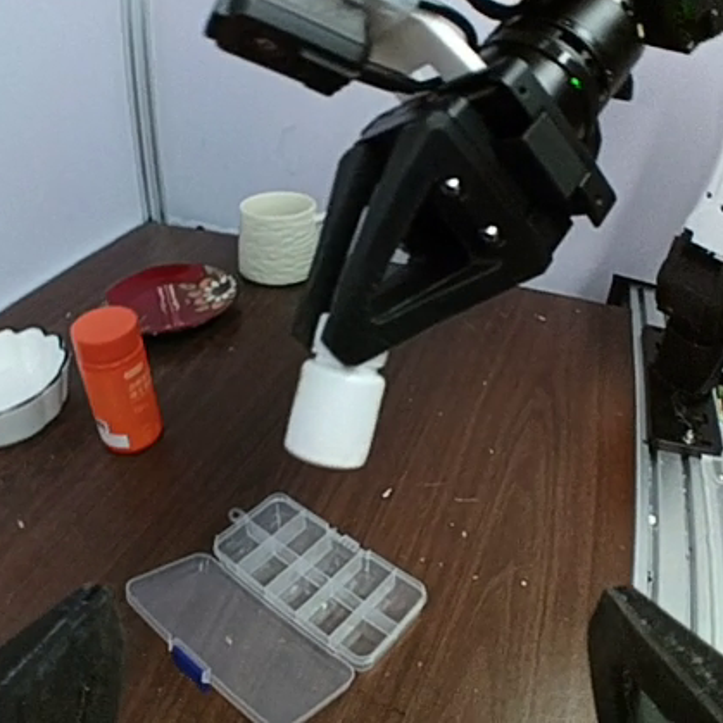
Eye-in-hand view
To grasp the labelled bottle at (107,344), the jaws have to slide left.
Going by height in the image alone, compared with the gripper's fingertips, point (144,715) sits lower.
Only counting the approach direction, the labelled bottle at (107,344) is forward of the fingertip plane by 0.279 m.
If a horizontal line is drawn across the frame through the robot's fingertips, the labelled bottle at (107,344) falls above it.
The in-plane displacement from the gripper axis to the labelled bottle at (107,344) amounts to 0.175 m to the left and 0.082 m down.
